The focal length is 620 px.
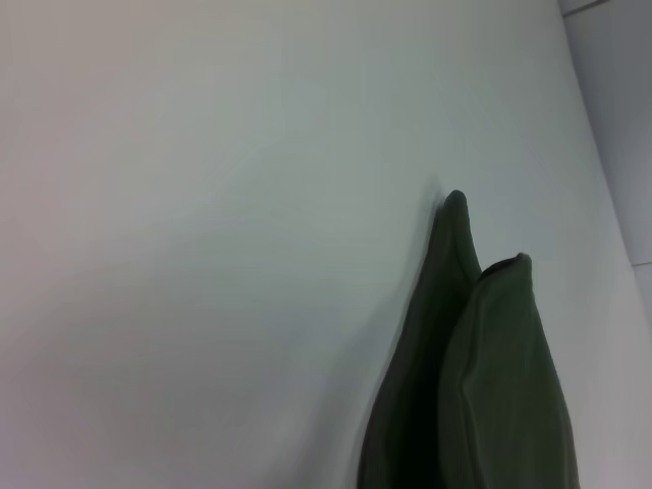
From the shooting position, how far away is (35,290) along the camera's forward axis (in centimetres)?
11.7

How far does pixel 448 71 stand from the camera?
14.34 inches

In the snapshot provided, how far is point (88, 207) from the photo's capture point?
0.427 ft

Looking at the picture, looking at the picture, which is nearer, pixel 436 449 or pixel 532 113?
pixel 436 449

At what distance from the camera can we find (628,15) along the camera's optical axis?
30.16 inches

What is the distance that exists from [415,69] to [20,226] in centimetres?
24.2

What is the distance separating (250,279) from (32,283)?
0.06 metres

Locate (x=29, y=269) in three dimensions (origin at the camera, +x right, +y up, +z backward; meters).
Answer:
(-0.054, -0.004, -0.116)

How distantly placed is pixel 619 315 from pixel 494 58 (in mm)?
411

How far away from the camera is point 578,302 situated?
0.54 metres

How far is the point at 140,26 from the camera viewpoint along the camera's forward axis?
153mm

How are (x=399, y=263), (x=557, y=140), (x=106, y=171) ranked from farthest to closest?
1. (x=557, y=140)
2. (x=399, y=263)
3. (x=106, y=171)

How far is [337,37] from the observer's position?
0.812ft

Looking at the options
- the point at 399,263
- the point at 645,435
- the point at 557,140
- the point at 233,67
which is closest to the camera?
the point at 233,67

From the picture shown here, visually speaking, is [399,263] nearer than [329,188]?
No

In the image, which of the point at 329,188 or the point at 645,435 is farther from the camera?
the point at 645,435

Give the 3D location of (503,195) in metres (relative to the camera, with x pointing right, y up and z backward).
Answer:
(0.122, 0.035, -0.413)

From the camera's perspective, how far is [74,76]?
5.26 inches

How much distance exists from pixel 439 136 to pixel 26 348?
258 millimetres

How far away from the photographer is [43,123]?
0.12 metres

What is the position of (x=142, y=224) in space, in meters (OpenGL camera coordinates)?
(-0.040, 0.005, -0.142)

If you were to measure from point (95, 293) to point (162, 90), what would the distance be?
57 millimetres

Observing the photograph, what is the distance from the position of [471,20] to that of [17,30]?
36.4cm
